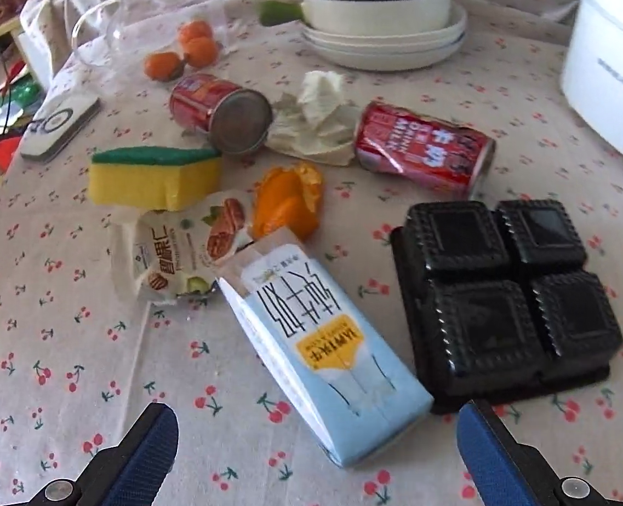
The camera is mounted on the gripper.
Prompt: Find the distance between the spot at <452, 263> and the camera.
Response: 17.9 centimetres

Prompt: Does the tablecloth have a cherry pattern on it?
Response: Yes, little red cherries.

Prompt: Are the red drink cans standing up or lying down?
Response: Both red cans are lying on their sides.

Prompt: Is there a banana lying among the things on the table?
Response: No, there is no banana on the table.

